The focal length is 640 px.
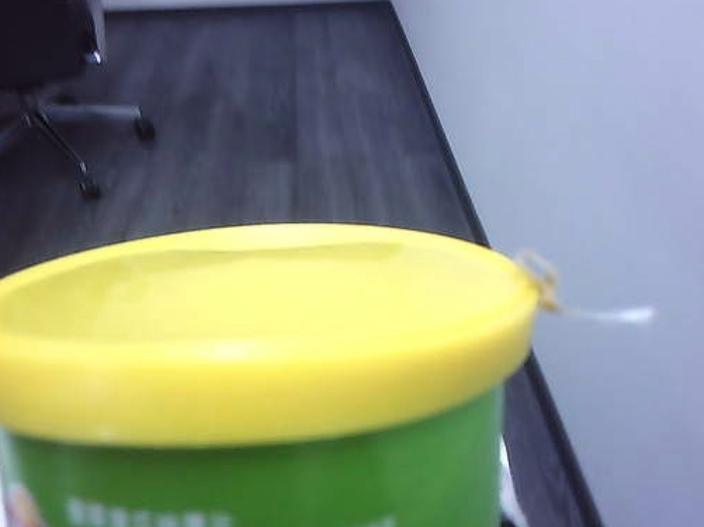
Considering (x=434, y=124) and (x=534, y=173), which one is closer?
(x=534, y=173)

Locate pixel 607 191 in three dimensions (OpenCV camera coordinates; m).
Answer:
(0.399, -0.112, 1.014)

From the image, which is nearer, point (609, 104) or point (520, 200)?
point (609, 104)

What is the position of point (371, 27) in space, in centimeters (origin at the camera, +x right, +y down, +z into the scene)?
(9.5, -114.8, 309.2)

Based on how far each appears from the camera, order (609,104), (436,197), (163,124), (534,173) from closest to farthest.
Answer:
(609,104)
(534,173)
(436,197)
(163,124)

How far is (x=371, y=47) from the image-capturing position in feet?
9.536

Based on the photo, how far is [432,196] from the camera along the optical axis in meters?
1.978

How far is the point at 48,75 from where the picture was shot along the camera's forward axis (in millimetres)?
1677

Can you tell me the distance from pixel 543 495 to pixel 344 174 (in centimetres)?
117.3

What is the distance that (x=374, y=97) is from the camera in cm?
251.3

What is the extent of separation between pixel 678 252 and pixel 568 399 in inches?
19.58

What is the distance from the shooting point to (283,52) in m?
2.882

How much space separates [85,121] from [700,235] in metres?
2.172

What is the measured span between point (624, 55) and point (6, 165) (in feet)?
6.657

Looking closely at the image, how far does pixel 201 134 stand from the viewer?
7.618ft

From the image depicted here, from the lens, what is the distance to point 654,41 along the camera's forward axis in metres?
0.846

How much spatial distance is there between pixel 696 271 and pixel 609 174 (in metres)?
0.253

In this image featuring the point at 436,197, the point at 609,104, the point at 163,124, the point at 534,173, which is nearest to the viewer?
the point at 609,104

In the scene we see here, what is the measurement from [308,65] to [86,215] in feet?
4.154

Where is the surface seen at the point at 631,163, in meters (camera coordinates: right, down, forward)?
(0.402, -0.144, 0.937)

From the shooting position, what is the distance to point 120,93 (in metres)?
2.604

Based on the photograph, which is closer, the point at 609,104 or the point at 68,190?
the point at 609,104

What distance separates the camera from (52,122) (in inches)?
92.77
